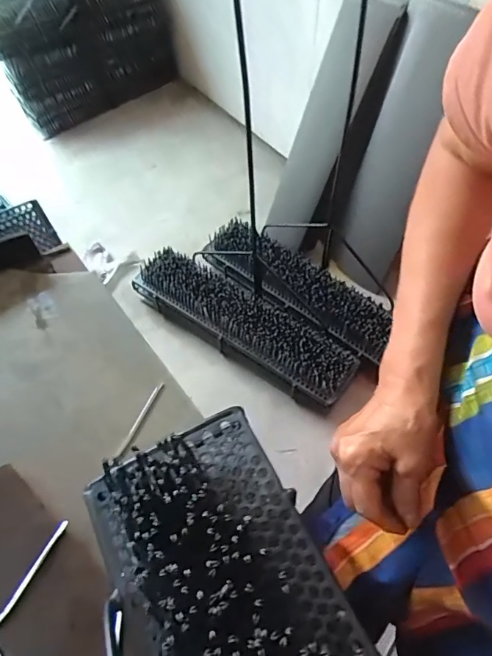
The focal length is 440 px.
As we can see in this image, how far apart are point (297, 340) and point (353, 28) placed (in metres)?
0.721

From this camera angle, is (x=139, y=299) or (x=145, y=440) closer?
(x=145, y=440)

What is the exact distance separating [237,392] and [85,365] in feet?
1.799

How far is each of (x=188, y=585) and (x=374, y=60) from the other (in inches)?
41.88

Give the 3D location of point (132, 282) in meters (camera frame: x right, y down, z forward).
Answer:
(-0.299, -0.119, 1.154)

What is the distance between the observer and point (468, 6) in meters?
0.820

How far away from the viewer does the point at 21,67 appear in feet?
4.730

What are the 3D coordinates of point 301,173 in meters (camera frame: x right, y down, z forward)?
(0.158, -0.441, 1.250)

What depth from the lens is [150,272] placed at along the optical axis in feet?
3.643

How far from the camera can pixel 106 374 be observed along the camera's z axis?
1.661 ft

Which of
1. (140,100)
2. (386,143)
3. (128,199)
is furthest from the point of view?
(140,100)

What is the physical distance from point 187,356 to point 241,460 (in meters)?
0.710

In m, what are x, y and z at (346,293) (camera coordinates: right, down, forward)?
(0.238, -0.080, 1.032)

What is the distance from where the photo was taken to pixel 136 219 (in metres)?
1.488

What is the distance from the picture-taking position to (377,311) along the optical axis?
3.307 ft

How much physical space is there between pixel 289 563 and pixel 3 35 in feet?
5.596

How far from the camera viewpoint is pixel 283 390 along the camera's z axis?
1010 millimetres

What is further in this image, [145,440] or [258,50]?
[258,50]

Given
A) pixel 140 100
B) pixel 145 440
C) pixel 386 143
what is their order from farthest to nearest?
pixel 140 100
pixel 386 143
pixel 145 440

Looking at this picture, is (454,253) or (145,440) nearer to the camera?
(454,253)

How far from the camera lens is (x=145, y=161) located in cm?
152.4

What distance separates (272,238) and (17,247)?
680mm

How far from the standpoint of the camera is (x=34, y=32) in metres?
1.381
